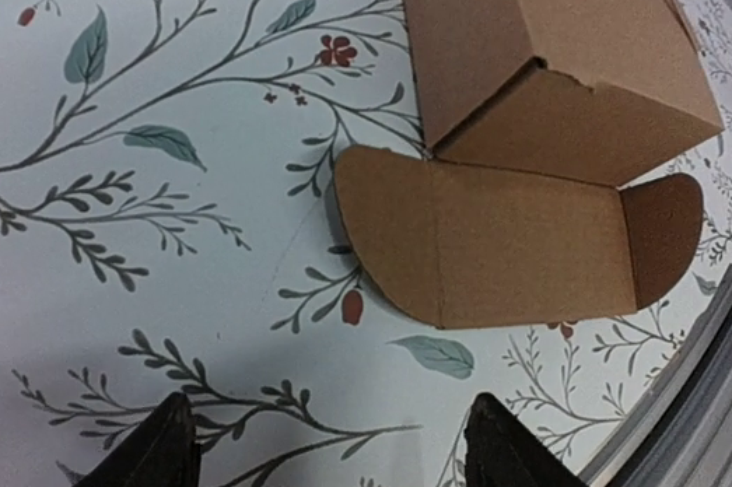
If the box located at (563, 84) were shoved to the left across the picture, would it head toward the middle or the edge?
Answer:
the middle
Which vertical edge of the frame is the closest one to the flowered table cloth located at (143, 42), left or right?
Answer:
left
